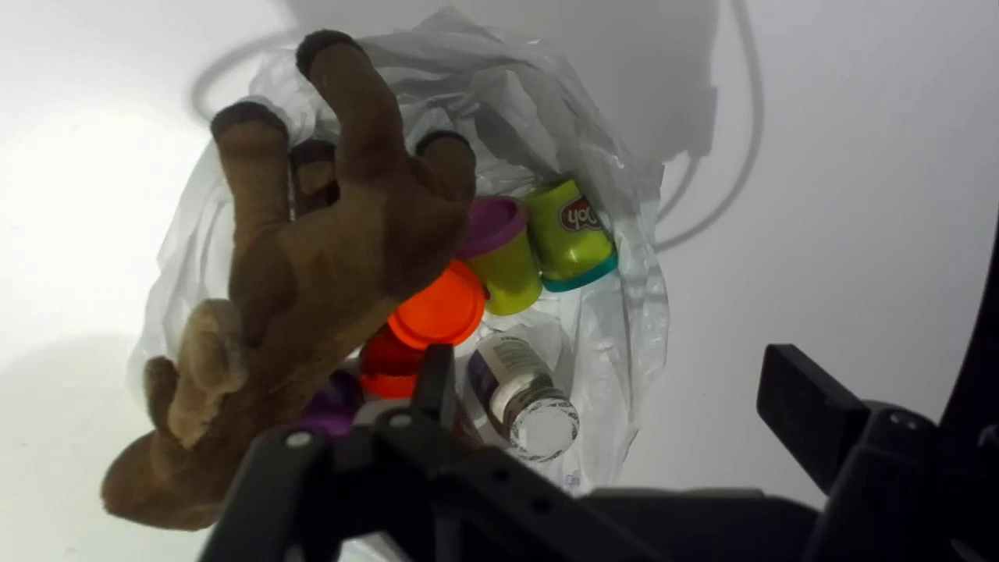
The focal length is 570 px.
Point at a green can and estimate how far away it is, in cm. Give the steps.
Location: (569, 234)
Edges: (558, 183), (583, 286)
Span in the image = sqrt((583 - 558)**2 + (286 - 183)**2) = 106 px
Real span ~ 5.8 cm
Depth = focal length * real span / span in the image = 570 * 5.8 / 106 = 31.2 cm
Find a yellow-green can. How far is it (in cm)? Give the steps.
Location: (510, 277)
Edges: (483, 196), (509, 314)
Span in the image = sqrt((509 - 483)**2 + (314 - 196)**2) = 121 px
Real span ~ 6.8 cm
Depth = focal length * real span / span in the image = 570 * 6.8 / 121 = 32.0 cm
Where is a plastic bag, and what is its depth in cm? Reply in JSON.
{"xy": [641, 312], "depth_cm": 32.1}
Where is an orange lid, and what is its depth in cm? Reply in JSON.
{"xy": [438, 305], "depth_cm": 29.1}
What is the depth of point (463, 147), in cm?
24.7
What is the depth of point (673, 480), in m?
0.469
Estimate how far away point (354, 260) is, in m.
0.203
